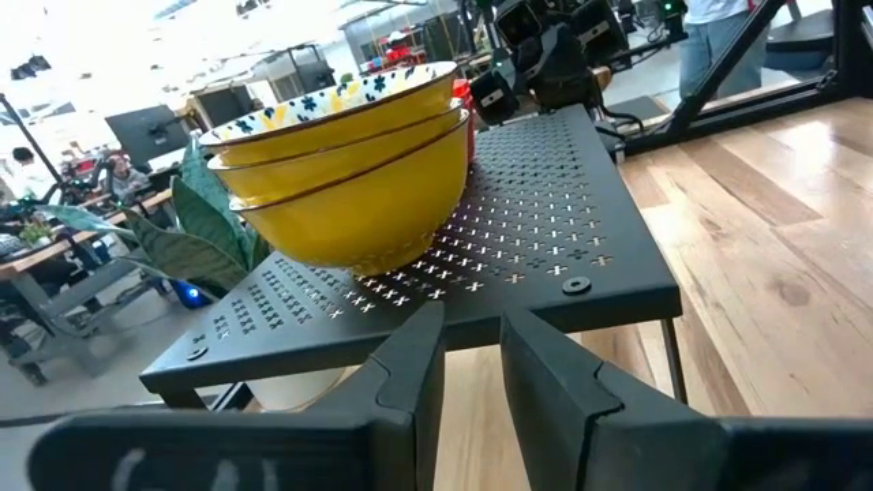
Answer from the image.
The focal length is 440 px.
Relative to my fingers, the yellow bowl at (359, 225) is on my left.
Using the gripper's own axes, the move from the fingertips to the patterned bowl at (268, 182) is 0.081 metres to the left, 0.020 metres up and 0.083 metres forward.
